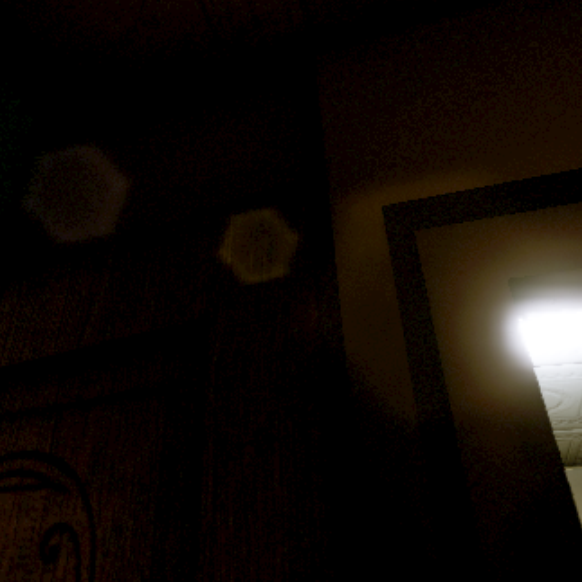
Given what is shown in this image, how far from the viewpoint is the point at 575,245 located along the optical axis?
3.35 feet

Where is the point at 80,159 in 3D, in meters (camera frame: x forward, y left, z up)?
(1.49, 0.59, 0.37)

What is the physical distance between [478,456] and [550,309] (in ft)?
1.13

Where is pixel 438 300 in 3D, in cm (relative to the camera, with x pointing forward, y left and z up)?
(103, -23, -1)

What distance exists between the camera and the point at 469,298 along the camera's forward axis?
1.02 m

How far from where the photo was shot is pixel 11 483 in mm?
778

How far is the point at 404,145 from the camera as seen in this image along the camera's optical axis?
1.17 m

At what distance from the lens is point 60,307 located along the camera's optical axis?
0.85 m

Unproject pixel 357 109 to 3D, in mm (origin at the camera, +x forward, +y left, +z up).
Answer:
(1250, -134, 396)

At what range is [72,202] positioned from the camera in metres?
1.41

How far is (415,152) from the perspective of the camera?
1154 millimetres

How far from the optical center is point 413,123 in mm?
1190

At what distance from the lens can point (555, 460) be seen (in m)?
0.88
